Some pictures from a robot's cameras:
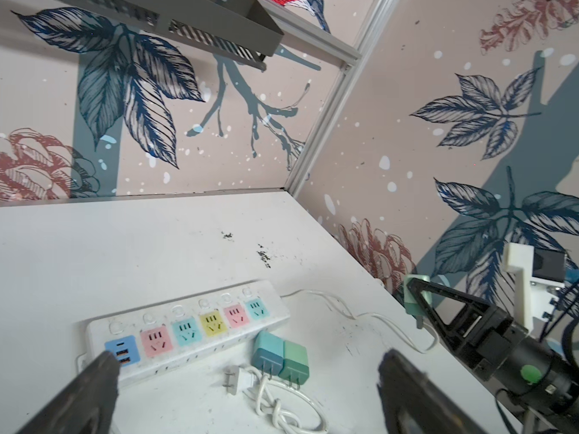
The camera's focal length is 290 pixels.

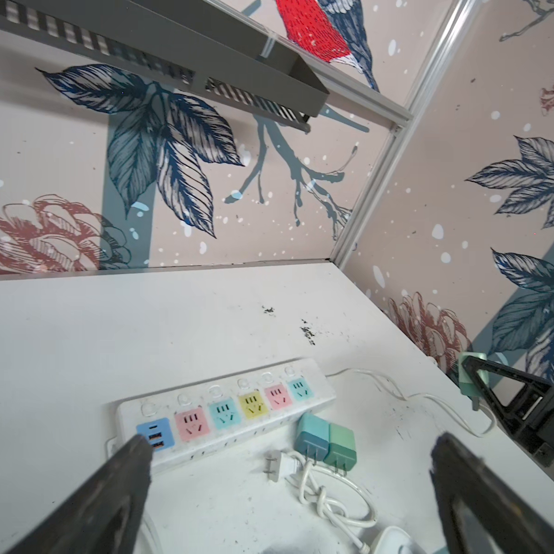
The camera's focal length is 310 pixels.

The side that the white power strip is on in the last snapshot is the left.
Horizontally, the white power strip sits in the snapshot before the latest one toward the left.
